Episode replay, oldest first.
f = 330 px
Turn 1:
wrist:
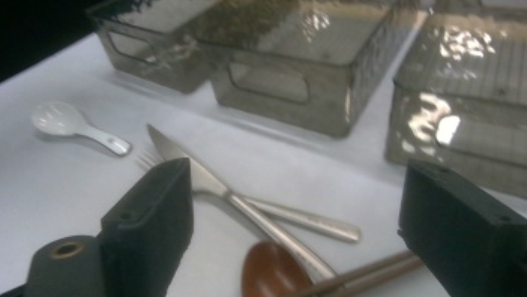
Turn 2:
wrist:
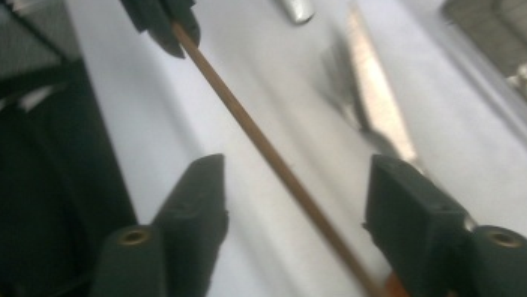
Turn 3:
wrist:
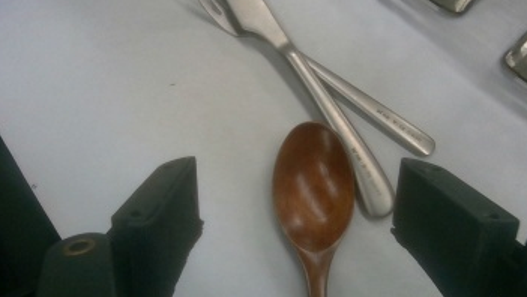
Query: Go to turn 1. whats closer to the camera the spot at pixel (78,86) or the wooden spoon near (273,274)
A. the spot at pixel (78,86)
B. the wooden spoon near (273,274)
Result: B. the wooden spoon near (273,274)
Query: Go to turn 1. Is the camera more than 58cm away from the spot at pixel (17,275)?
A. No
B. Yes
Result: A. No
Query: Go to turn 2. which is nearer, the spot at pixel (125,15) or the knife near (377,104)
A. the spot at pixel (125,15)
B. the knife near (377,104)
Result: B. the knife near (377,104)
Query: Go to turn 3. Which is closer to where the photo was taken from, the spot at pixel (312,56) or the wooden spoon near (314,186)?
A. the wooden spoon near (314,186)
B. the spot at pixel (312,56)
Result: A. the wooden spoon near (314,186)
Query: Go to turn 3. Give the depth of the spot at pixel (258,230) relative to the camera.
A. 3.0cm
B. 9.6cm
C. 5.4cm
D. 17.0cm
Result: D. 17.0cm
